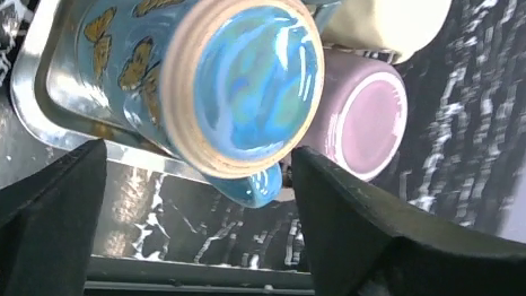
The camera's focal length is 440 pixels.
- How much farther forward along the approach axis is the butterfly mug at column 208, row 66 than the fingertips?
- 3 cm
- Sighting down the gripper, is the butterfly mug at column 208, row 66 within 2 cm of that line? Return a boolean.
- true
